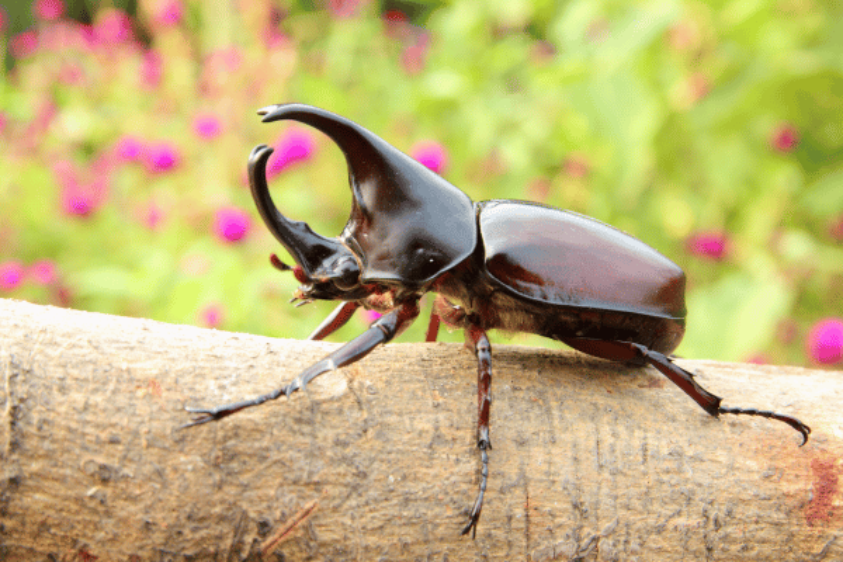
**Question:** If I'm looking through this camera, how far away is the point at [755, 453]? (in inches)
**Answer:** 4.6

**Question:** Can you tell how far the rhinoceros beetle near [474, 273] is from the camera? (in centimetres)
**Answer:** 12.5

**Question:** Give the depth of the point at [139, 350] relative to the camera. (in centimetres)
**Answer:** 10.5

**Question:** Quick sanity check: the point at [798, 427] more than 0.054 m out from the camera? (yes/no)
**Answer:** yes

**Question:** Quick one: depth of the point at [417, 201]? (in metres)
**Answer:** 0.123

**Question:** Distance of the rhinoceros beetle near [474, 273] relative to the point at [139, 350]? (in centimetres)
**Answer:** 4.3

